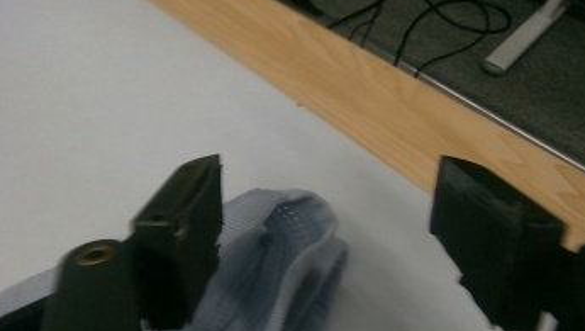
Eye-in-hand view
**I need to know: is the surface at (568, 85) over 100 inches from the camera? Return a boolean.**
False

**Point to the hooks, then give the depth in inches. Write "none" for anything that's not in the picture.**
none

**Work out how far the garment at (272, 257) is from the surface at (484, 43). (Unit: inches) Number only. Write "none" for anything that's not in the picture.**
55.1

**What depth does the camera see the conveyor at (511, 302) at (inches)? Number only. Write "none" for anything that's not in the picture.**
none

